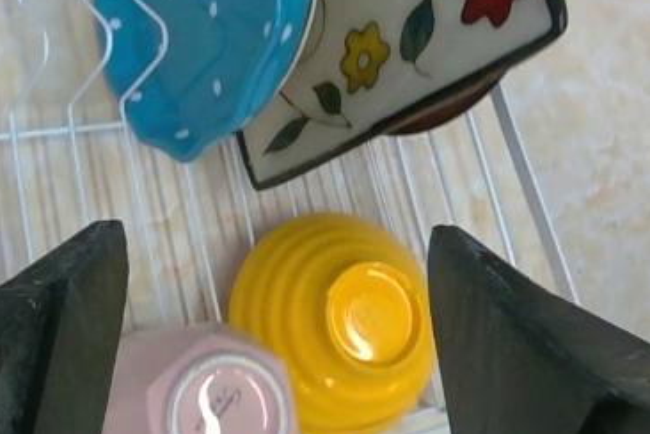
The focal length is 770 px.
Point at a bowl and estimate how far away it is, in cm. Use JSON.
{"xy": [329, 289], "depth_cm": 38.5}
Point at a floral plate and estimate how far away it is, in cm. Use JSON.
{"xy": [439, 2], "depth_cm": 33.7}
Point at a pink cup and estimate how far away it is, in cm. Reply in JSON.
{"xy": [199, 425], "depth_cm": 28.1}
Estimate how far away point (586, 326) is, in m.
0.09
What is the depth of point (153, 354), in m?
0.30
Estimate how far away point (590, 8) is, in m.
0.62
